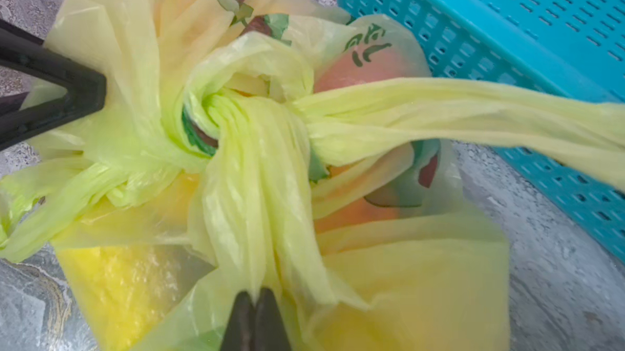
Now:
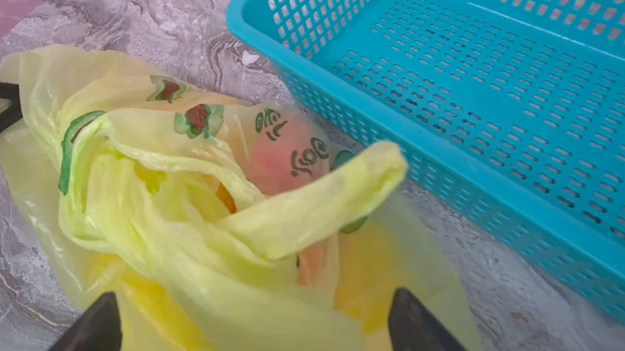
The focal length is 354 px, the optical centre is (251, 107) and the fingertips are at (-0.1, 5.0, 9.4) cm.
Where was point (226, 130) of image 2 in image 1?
[313, 51]
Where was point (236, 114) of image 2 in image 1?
[331, 32]
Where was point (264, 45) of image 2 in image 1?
out of view
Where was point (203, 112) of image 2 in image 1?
[264, 23]
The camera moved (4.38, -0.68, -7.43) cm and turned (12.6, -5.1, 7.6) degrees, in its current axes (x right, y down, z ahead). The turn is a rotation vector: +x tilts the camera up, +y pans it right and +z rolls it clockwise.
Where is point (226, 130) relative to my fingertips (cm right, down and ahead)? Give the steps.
In image 1: (313, 51)
Lens distortion: small
Corrected for the turn = (313, 51) rotated by (-12.6, 5.1, -7.6) degrees = (342, 119)
Disparity in x = 342 − 226 = 116 px
Pixels from centre = 342 − 251 = 91 px
Depth = (focal length × move right − pixels from centre × move ahead) / disparity = (354 × 4.38 − 91 × (-7.43)) / 116 = (1550.52 − (-676.13)) / 116 = 2226.65 / 116 = 19.2 cm
Right of the camera = (x − centre x) × depth / focal length = (226 − 251) × 19.2 / 354 = -1.4 cm
Down from the camera = (y − centre y) × depth / focal length = (130 − 107) × 19.2 / 354 = 1.2 cm
Offset = (right, down, depth) − fingertips = (-1.4, 1.2, 19.2) − (-0.1, 5.0, 9.4) = (-1.3, -3.8, 9.8) cm
Between the fingers? no
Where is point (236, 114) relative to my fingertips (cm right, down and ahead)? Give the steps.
In image 1: (331, 32)
Lens distortion: small
Corrected for the turn = (331, 32) rotated by (-12.6, 5.1, -7.6) degrees = (357, 98)
Disparity in x = 357 − 236 = 121 px
Pixels from centre = 357 − 251 = 106 px
Depth = (focal length × move right − pixels from centre × move ahead) / disparity = (354 × 4.38 − 106 × (-7.43)) / 121 = (1550.52 − (-787.58)) / 121 = 2338.1 / 121 = 19.3 cm
Right of the camera = (x − centre x) × depth / focal length = (236 − 251) × 19.3 / 354 = -0.8 cm
Down from the camera = (y − centre y) × depth / focal length = (114 − 107) × 19.3 / 354 = 0.4 cm
Offset = (right, down, depth) − fingertips = (-0.8, 0.4, 19.3) − (-0.1, 5.0, 9.4) = (-0.7, -4.6, 9.9) cm
Between the fingers? no
